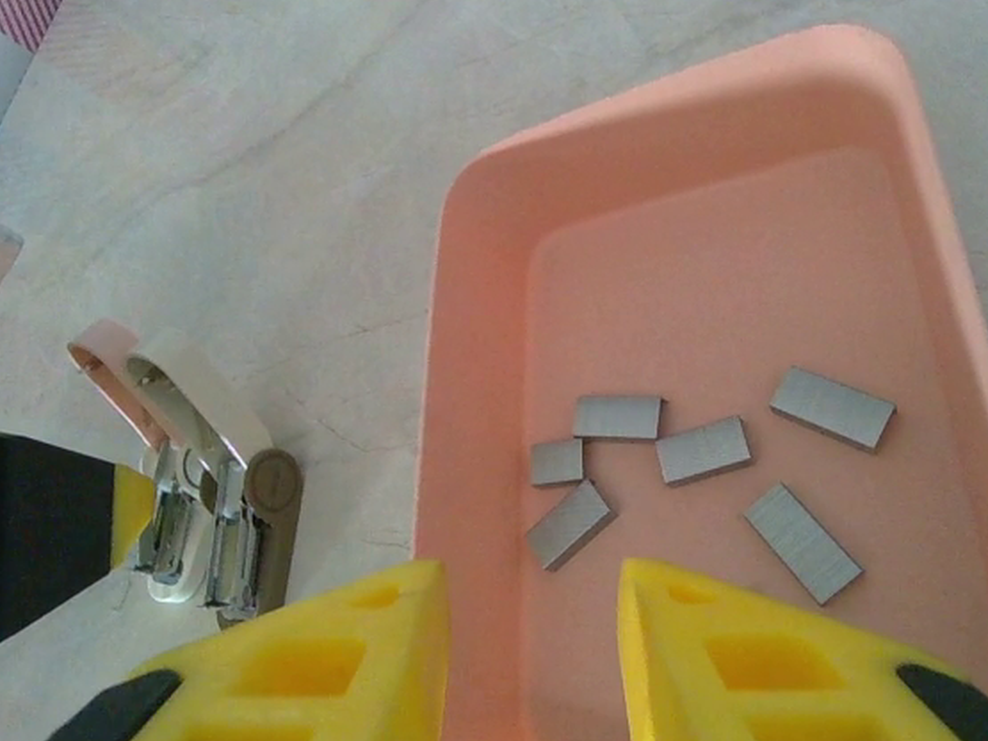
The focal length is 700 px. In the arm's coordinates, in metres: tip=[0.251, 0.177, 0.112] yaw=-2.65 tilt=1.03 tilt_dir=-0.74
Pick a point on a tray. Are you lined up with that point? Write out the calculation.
Tray: pixel (734, 221)
Going straight down, the gripper lands at: (730, 639)
Gap right in the image ≈ 0.020 m
Gap up in the image ≈ 0.115 m
Image right, in the arm's axes = (cos(yaw), sin(yaw)) = (cos(-2.65), sin(-2.65)) = (-0.882, -0.472)
Image up, in the arm's axes = (-sin(yaw), cos(yaw)) = (0.472, -0.882)
Move = gap right × image right + gap up × image up = 0.020 × (-0.882, -0.472) + 0.115 × (0.472, -0.882) = (0.037, -0.111) m
New position = tip + move = (0.251, 0.177) + (0.037, -0.111) = (0.288, 0.066) m
Length of the move = √(0.037² + (-0.111)²) = 0.117 m
Lined up (within 0.02 m)? 0.117 ≥ 0.02, so no
